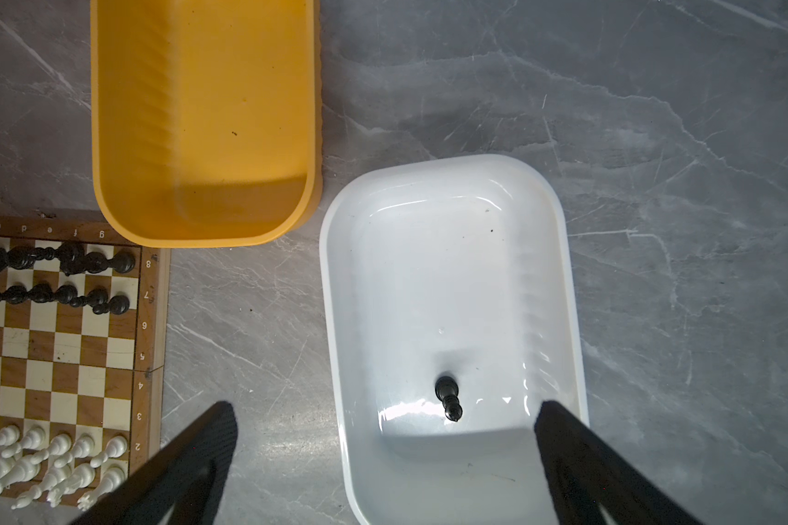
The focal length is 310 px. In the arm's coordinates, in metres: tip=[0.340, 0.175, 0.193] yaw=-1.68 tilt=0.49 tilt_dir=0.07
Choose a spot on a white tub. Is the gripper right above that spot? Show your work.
White tub: pixel (551, 308)
Spot straight below the gripper: (401, 304)
Error right in the image ≈ 0.108 m
Error up in the image ≈ 0.006 m
Image right, in the arm's axes = (cos(yaw), sin(yaw)) = (cos(-1.68), sin(-1.68)) = (-0.109, -0.994)
Image up, in the arm's axes = (-sin(yaw), cos(yaw)) = (0.994, -0.109)
Move = error right × image right + error up × image up = 0.108 × (-0.109, -0.994) + 0.006 × (0.994, -0.109) = (-0.006, -0.108) m
Target = tip + move = (0.340, 0.175) + (-0.006, -0.108) = (0.334, 0.067) m
Length of the move = √((-0.006)² + (-0.108)²) = 0.108 m
Lined up (within 0.02 m)? 0.108 ≥ 0.02, so no
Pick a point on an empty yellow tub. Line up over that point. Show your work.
Empty yellow tub: pixel (202, 116)
Spot straight below the gripper: (401, 304)
Error right in the image ≈ -0.180 m
Error up in the image ≈ 0.159 m
Image right, in the arm's axes = (cos(yaw), sin(yaw)) = (cos(-1.68), sin(-1.68)) = (-0.109, -0.994)
Image up, in the arm's axes = (-sin(yaw), cos(yaw)) = (0.994, -0.109)
Move = error right × image right + error up × image up = -0.180 × (-0.109, -0.994) + 0.159 × (0.994, -0.109) = (0.178, 0.162) m
Target = tip + move = (0.340, 0.175) + (0.178, 0.162) = (0.518, 0.337) m
Length of the move = √(0.178² + 0.162²) = 0.241 m
Lined up to begin with (within 0.02 m)? 0.241 ≥ 0.02, so no
